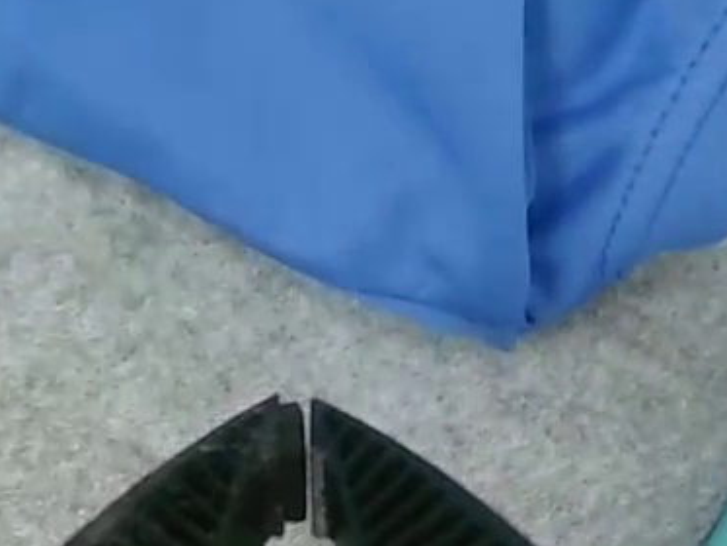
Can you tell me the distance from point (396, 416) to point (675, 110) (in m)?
0.088

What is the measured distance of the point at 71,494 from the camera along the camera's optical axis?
0.646 ft

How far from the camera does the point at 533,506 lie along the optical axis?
20.9 centimetres

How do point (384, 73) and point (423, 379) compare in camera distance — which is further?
point (423, 379)

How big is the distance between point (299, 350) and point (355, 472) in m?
0.077

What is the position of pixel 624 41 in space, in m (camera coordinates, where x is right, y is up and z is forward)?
(0.045, 0.040, 0.156)

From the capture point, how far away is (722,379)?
0.203 m

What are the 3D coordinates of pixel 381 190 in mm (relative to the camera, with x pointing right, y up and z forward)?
(3, 15, 161)

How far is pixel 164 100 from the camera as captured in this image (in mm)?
164

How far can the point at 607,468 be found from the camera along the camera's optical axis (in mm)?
207

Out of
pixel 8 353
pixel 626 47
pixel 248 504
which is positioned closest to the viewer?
pixel 248 504

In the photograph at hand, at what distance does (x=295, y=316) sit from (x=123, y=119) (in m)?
0.054

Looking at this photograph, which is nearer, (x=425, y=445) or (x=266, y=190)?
(x=266, y=190)

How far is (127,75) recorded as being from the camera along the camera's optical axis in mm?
162

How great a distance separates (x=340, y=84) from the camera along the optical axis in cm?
15.9

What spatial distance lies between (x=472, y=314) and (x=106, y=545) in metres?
0.090

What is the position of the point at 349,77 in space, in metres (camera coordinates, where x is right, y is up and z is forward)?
(-0.002, 0.035, 0.159)

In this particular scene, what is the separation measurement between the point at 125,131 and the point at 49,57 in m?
0.018

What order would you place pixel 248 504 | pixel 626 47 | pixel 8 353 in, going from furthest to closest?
1. pixel 8 353
2. pixel 626 47
3. pixel 248 504

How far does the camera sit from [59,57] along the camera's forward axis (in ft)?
0.529

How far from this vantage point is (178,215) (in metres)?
0.182

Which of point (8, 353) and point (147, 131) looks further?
point (8, 353)

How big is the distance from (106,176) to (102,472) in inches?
2.63
